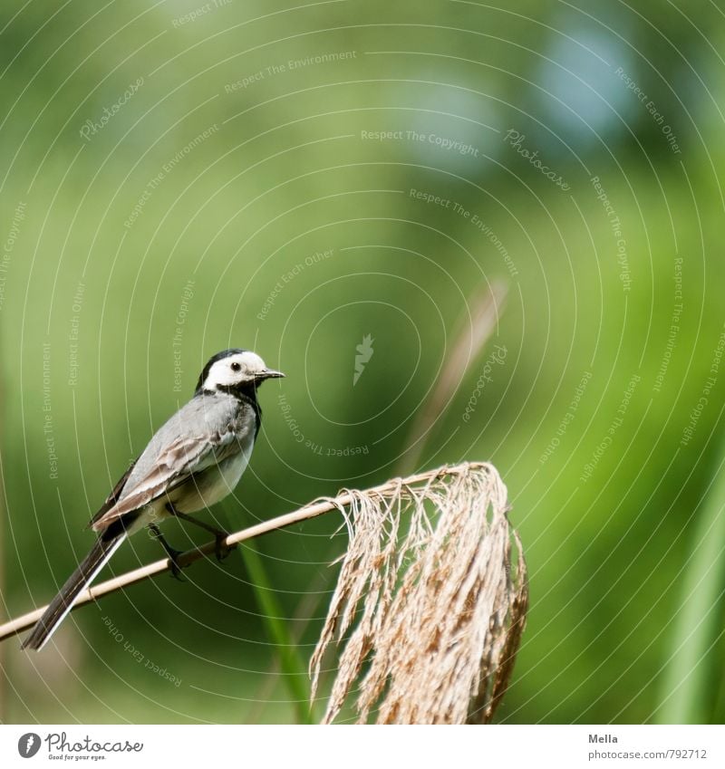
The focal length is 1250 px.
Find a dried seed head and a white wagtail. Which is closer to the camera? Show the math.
Dried seed head: pixel (428, 600), depth ≈ 48.4 cm
White wagtail: pixel (175, 471), depth ≈ 58.7 cm
Comparison: 48.4 < 58.7
Answer: dried seed head
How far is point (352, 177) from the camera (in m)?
0.732
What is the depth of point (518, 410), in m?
0.755
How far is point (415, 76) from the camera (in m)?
0.714
